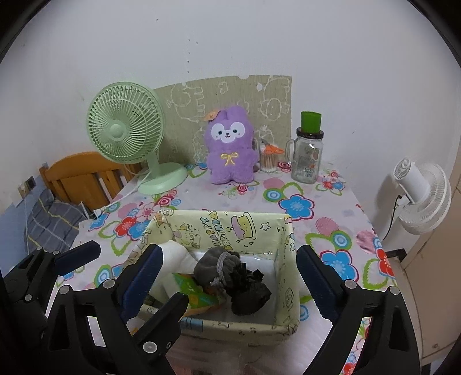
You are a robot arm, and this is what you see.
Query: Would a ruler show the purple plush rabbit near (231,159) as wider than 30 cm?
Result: No.
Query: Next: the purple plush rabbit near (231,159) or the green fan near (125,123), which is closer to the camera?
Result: The green fan.
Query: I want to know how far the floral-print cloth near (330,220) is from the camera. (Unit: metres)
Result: 0.331 m.
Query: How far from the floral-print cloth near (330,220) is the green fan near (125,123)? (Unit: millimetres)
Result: 491 mm.
